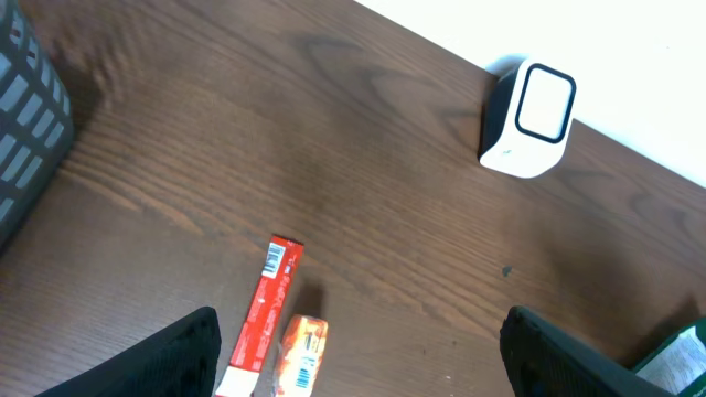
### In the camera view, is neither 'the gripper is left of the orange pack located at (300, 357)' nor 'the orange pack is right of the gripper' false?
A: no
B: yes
A

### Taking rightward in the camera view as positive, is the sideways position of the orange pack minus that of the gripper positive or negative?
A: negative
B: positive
A

